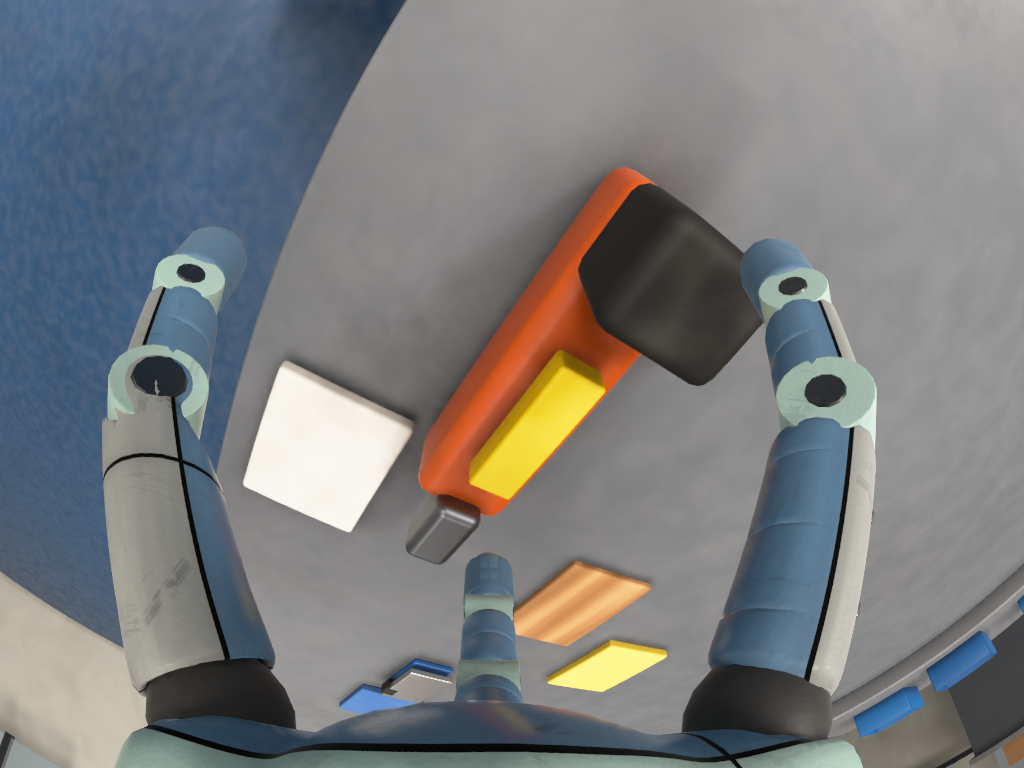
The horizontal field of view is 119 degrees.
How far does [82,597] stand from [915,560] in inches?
160.73

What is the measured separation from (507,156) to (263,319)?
0.535 feet

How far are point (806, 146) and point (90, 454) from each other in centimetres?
229.4

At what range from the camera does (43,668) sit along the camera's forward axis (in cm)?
206.5

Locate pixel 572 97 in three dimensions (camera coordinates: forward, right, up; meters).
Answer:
(0.198, 0.028, 0.131)

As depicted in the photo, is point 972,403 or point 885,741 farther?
point 885,741

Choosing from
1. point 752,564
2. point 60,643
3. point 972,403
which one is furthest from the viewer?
point 60,643

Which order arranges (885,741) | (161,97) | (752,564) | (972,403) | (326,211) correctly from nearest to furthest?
1. (752,564)
2. (326,211)
3. (972,403)
4. (161,97)
5. (885,741)

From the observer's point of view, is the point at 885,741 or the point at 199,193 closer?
the point at 199,193

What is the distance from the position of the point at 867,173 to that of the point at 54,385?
220.0cm

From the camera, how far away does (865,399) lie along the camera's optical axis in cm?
6.3

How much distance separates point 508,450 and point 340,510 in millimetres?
172

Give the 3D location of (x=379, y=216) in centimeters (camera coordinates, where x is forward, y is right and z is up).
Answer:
(22.9, -6.6, 8.3)

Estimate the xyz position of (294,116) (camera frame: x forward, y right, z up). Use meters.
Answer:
(0.910, -0.483, 0.594)

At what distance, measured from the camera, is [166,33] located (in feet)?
2.447

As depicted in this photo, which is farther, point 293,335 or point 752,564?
point 293,335

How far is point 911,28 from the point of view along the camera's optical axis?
0.158 m

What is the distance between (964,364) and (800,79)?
284 millimetres

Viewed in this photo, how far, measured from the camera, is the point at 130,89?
80.6 centimetres

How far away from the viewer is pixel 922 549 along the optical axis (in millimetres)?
439

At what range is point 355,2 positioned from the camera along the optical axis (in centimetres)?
77.7

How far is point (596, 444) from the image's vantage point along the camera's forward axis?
314 mm

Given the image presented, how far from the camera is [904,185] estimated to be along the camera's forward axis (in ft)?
0.696
